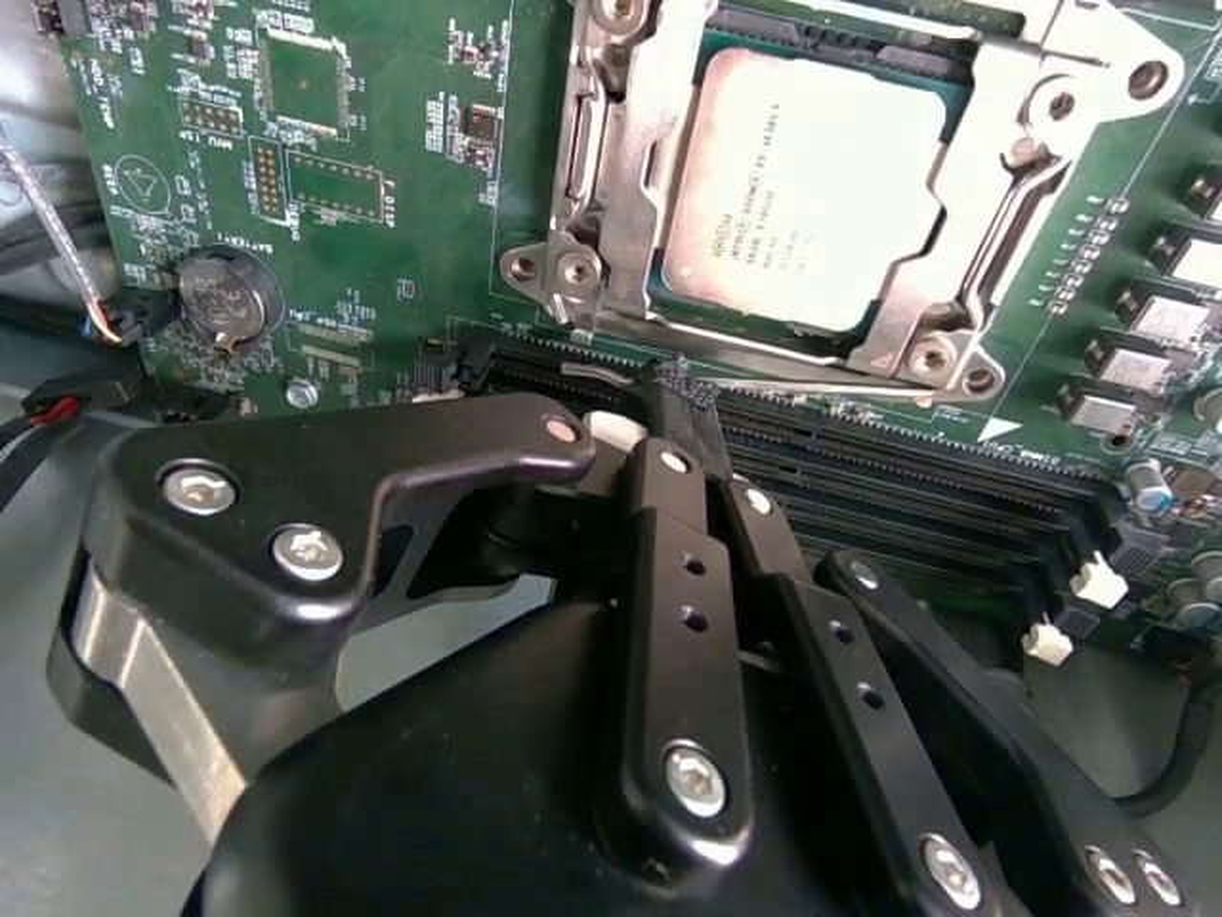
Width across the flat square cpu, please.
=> 4.3 cm
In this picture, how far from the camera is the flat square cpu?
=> 12.6 cm
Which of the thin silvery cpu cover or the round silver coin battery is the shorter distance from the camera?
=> The thin silvery cpu cover
